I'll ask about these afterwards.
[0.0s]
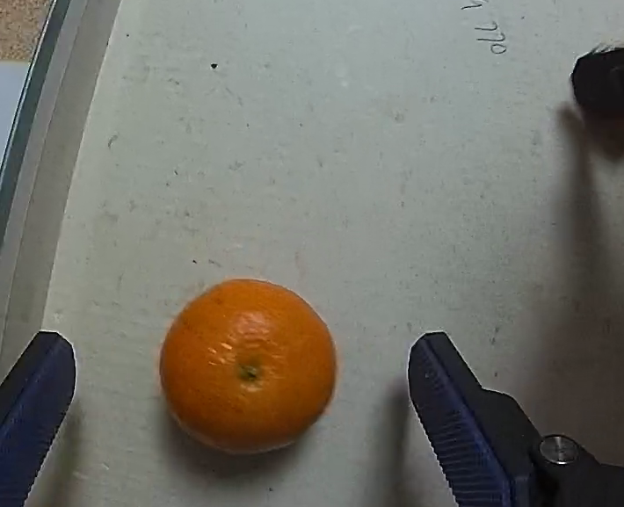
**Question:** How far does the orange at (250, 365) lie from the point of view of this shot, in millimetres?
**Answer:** Approximately 107 mm.

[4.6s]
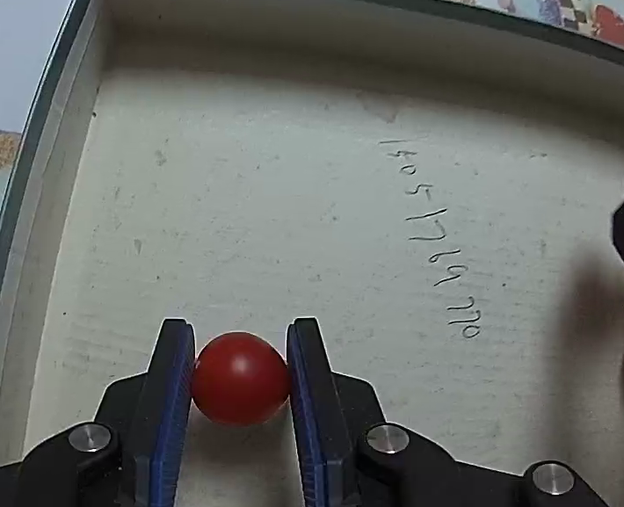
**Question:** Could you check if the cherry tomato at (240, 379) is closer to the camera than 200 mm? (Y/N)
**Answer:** Y.

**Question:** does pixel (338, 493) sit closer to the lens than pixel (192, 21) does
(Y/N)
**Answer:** Y.

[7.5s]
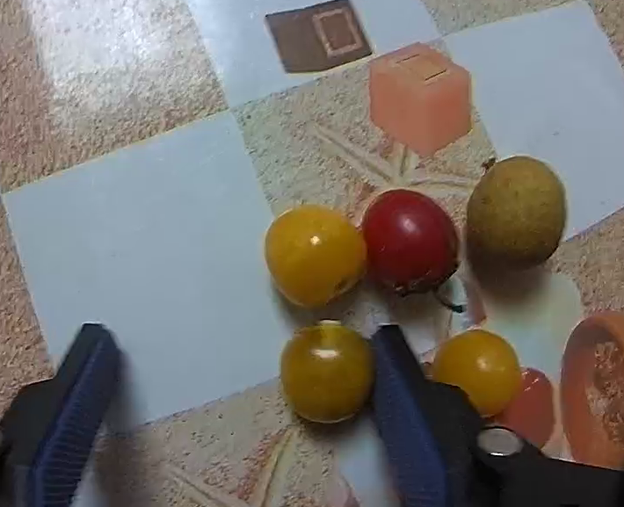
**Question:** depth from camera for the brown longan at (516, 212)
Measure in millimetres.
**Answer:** Approximately 118 mm.

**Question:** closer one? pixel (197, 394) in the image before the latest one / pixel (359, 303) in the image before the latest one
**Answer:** Pixel (197, 394) in the image before the latest one.

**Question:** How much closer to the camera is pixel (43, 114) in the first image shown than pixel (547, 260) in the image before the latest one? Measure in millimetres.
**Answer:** 43 mm.

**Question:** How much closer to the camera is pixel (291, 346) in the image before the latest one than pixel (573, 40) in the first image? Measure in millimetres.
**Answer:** 43 mm.

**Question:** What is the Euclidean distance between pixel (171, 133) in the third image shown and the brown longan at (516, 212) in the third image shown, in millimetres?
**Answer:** Approximately 85 mm.

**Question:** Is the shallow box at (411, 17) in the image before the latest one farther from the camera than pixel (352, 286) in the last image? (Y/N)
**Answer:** Y.

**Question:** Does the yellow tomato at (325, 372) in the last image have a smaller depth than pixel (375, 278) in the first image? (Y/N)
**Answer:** Y.

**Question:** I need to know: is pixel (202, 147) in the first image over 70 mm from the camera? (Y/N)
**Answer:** Y.

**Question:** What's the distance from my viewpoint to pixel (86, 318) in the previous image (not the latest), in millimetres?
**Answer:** Approximately 142 mm.

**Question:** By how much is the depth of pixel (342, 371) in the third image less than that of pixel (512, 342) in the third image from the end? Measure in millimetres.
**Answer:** 30 mm.

